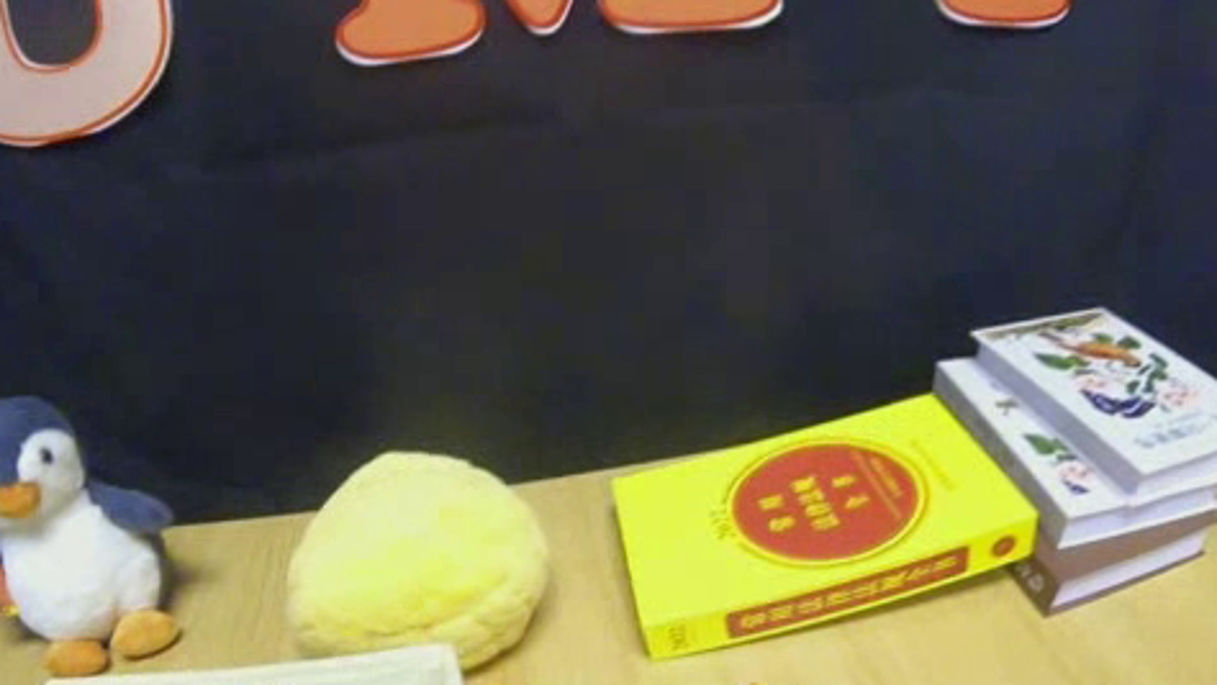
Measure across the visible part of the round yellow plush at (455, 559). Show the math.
Physical span ≈ 14.8 cm
Edges: (297, 549), (548, 566)
Apparent span = √((548 - 297)² + (566 - 549)²) = 252 px
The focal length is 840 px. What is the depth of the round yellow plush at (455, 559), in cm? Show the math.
Depth = focal length · physical span / apparent span = 840 · 14.8 / 252 = 49.3 cm
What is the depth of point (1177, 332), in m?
0.709
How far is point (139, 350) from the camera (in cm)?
73.9
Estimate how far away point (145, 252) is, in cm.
69.2
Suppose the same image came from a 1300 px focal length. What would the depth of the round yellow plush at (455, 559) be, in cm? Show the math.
Depth = focal length · physical span / apparent span = 1300 · 14.8 / 252 = 76.3 cm
